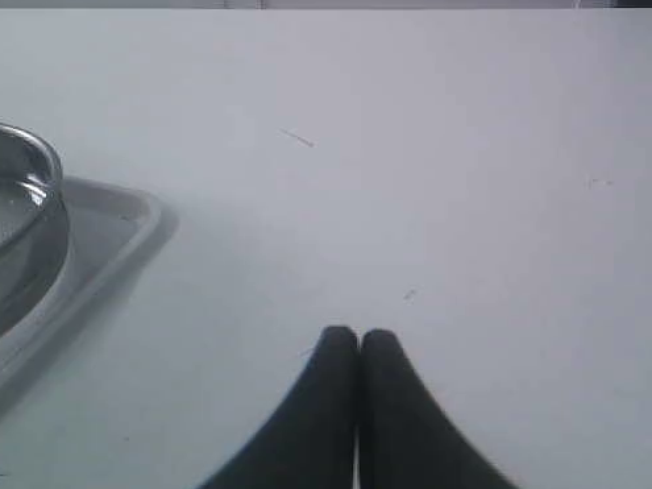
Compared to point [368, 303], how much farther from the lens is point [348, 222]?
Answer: around 2.1 inches
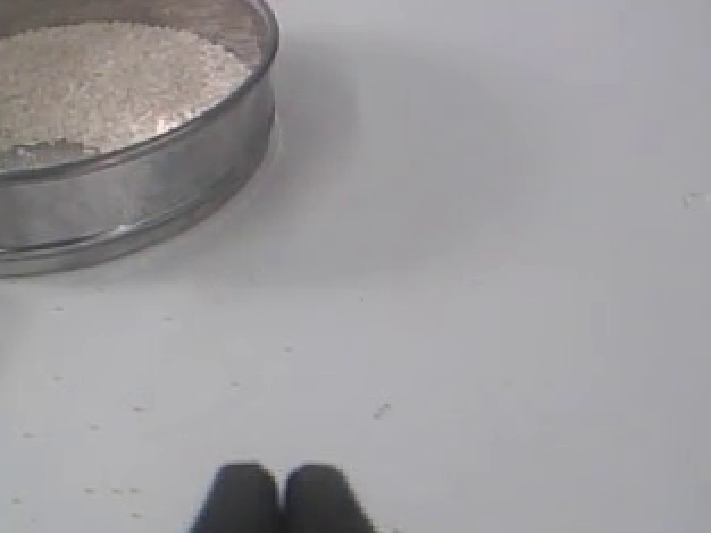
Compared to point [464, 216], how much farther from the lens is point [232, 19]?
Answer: around 3.2 inches
